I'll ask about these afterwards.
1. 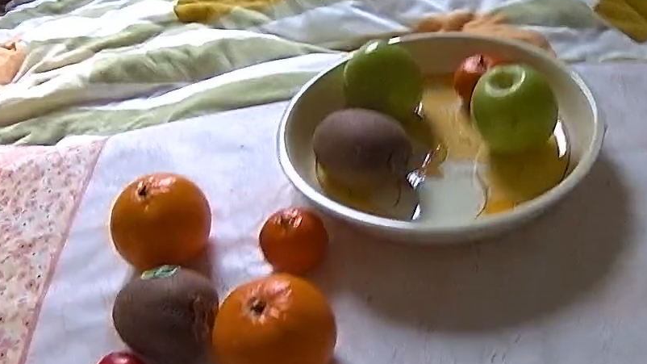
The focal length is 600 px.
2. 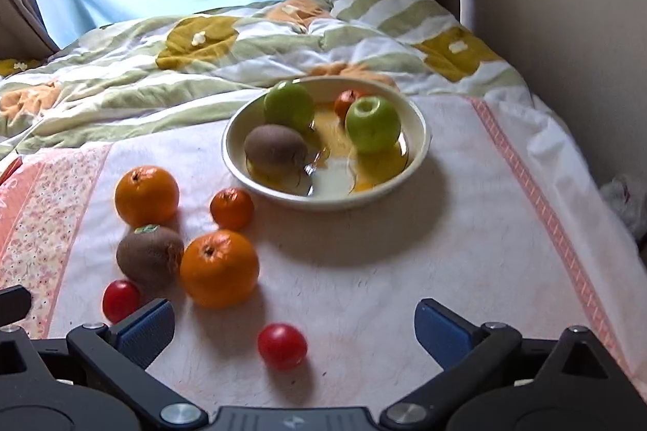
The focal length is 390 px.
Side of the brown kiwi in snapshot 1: left.
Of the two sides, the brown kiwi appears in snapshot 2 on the left.
